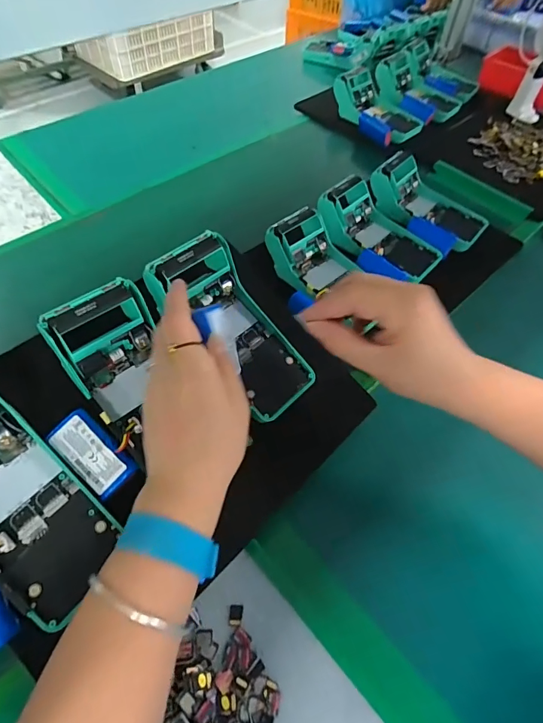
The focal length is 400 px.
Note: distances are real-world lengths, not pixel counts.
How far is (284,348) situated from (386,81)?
0.700 m

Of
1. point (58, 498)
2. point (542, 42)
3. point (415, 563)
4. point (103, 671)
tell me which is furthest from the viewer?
point (542, 42)

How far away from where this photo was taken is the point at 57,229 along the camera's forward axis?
58.0cm

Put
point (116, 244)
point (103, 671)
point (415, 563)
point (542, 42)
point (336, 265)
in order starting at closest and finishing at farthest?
point (103, 671), point (415, 563), point (336, 265), point (116, 244), point (542, 42)

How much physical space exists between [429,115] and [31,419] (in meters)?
0.817

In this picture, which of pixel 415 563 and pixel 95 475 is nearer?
pixel 95 475

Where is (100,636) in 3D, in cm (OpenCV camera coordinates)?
(-8.4, 13.6, 19.6)

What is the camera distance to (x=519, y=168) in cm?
69.0

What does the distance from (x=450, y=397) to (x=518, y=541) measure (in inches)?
8.76

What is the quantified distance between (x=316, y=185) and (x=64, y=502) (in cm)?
71.0

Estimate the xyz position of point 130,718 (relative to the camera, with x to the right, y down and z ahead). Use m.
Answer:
(-0.065, 0.164, 0.183)

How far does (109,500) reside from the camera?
0.986ft

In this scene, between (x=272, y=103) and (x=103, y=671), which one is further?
(x=272, y=103)

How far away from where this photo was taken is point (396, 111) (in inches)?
29.21

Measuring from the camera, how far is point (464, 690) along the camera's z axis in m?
0.319

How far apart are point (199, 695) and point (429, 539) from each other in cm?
24.3

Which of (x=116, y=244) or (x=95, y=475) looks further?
(x=116, y=244)

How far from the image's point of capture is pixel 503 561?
38.5cm

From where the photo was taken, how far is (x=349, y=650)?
1.058ft

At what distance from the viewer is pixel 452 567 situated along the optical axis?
1.261 feet

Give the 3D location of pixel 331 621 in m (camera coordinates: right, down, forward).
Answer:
(0.050, 0.217, 0.332)

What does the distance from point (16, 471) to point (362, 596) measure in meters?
0.302

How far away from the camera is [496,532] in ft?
1.308
